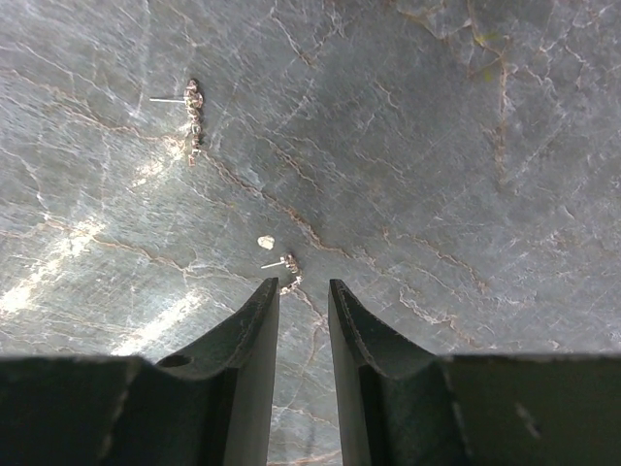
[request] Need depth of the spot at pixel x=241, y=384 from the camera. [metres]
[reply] 0.07m
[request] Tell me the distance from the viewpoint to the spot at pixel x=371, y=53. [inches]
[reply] 5in
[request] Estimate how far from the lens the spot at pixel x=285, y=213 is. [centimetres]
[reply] 15cm
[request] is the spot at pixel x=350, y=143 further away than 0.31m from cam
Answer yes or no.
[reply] no
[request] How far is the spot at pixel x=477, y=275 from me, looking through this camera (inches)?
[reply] 7in
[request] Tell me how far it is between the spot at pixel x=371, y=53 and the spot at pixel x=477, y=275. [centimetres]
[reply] 12cm
